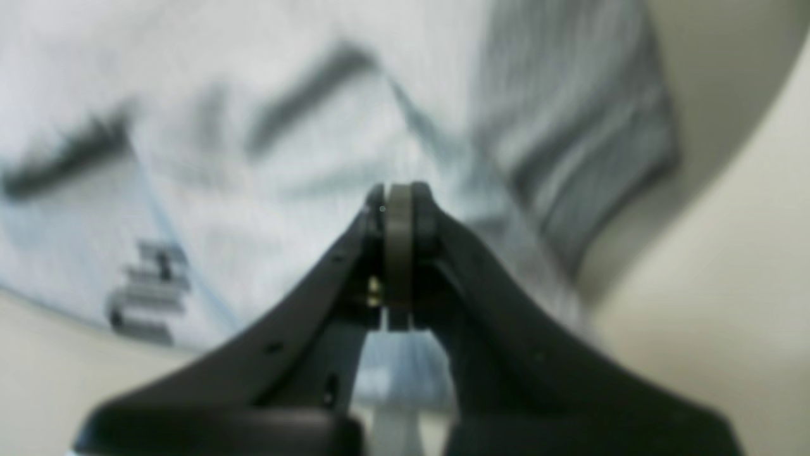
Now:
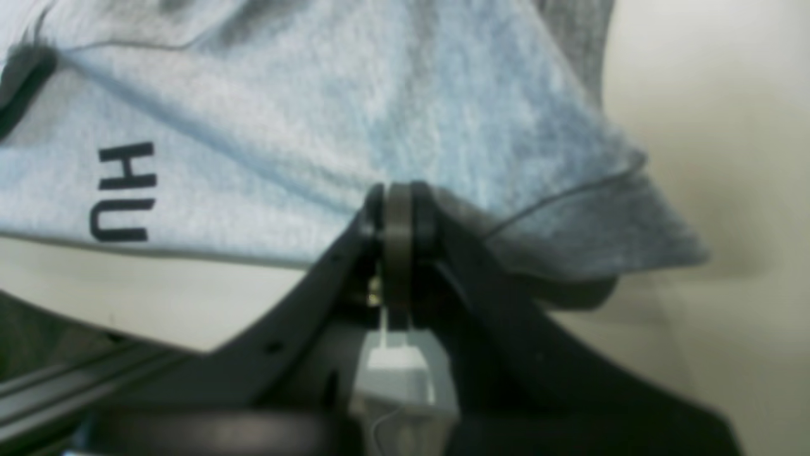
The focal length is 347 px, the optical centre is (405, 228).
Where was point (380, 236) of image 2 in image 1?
on the gripper
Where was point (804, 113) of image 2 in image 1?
out of view
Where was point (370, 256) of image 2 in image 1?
on the gripper
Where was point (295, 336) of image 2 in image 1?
on the gripper
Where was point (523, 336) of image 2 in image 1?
on the gripper
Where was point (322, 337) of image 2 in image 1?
on the gripper
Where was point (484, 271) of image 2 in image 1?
on the gripper
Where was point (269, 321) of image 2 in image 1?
on the gripper
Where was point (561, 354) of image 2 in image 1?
on the gripper
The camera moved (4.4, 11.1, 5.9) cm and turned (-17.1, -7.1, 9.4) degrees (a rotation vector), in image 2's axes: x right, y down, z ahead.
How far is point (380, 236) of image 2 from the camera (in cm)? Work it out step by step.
Same point in image 1: it moves with the camera, so can't triangulate
Depth ≈ 9.2 cm
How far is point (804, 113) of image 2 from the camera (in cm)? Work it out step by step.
Same point in image 1: out of view, so can't triangulate
Depth ≈ 8.3 cm
